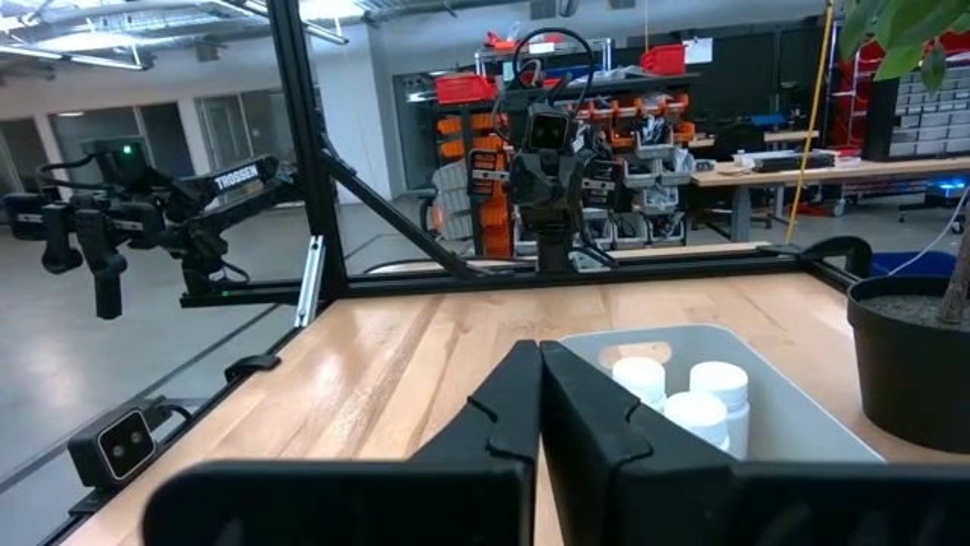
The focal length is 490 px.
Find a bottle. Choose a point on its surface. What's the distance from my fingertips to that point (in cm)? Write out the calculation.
Where the fingertips would meet: at (534, 359), depth ≈ 10.9 cm
Bottle: at (638, 372), depth ≈ 34.1 cm
Forward = object depth - fingertip depth = 34.1 - 10.9 = 23.2 cm
Right of the fingertips ≈ 9.5 cm
Down from the fingertips ≈ 4.9 cm
Total distance = √(forward² + right² + down²) = √(23.2² + 9.5² + 4.9²) = 25.5 cm
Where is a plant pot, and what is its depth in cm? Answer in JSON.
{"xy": [911, 355], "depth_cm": 32.8}
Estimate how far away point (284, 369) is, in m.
0.566
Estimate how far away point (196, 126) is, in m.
4.807
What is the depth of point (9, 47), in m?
4.359
